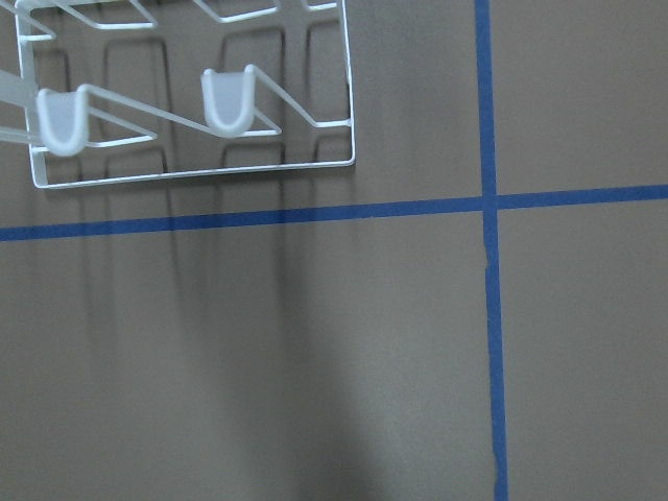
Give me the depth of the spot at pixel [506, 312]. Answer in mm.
Looks like 341 mm.

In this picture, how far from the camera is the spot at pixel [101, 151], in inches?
About 13.7 in.

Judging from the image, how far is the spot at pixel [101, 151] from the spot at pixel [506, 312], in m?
About 0.311 m.

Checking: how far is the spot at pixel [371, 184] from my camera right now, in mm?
About 340 mm from the camera.

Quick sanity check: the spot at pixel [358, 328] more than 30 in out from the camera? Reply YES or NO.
NO.

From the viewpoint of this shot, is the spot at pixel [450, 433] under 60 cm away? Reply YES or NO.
YES.

